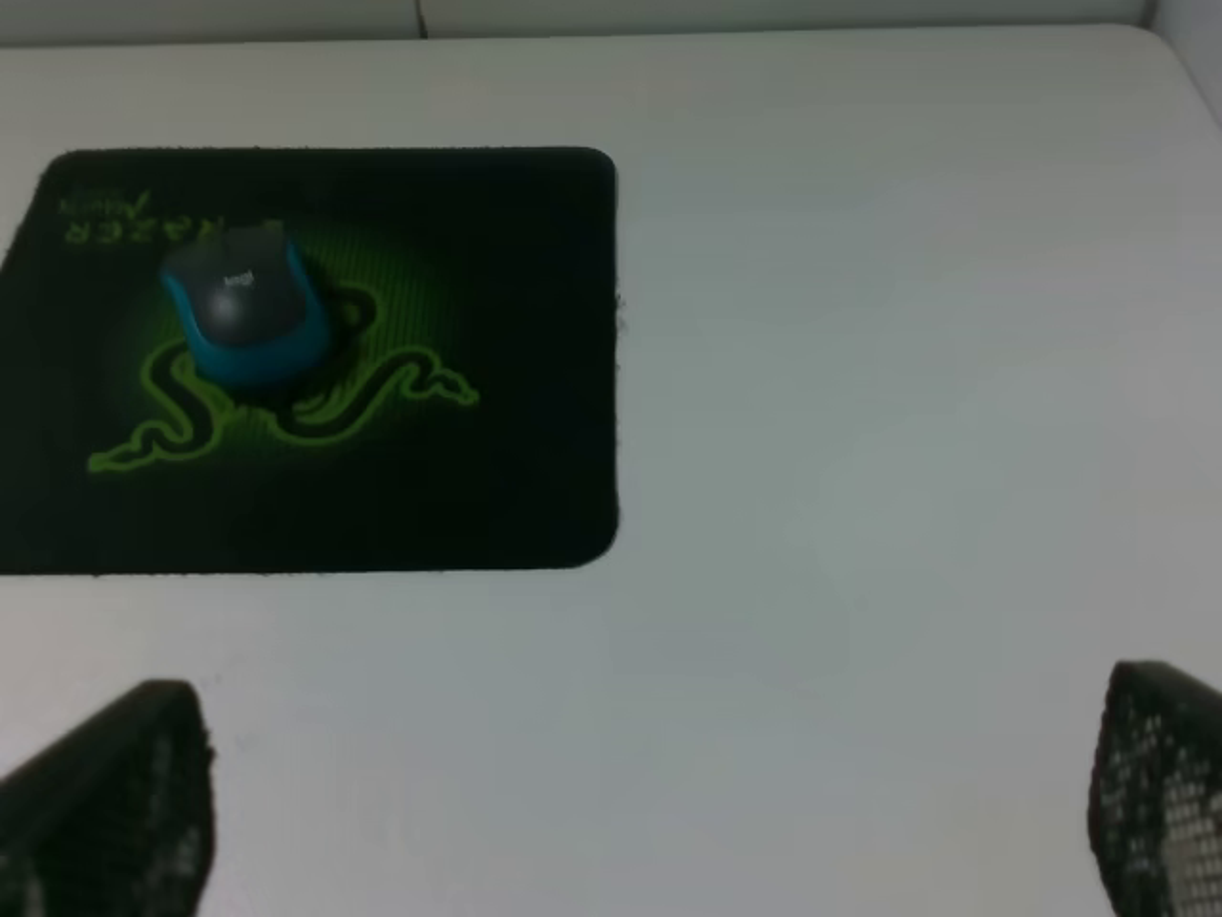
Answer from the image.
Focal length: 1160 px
From where this photo was taken, how far away is the mouse? Report lengths in cm. A rough figure will do.
45 cm

How wide is the mouse, so I know how far to open the claw? Report lengths in cm. A rough figure will do.
5 cm

